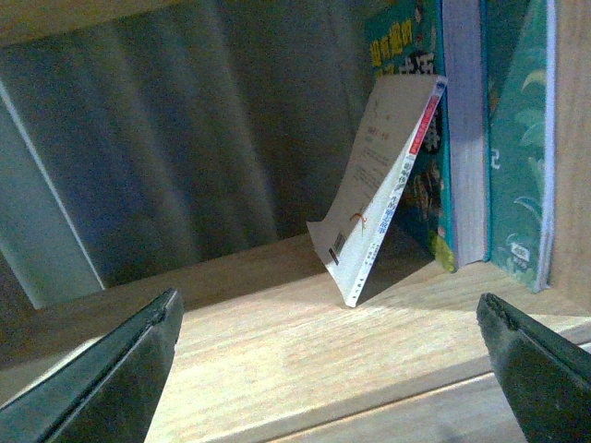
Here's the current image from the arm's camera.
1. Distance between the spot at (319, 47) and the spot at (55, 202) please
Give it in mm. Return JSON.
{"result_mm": 435}
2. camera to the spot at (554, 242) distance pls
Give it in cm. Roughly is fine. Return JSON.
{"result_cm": 27}
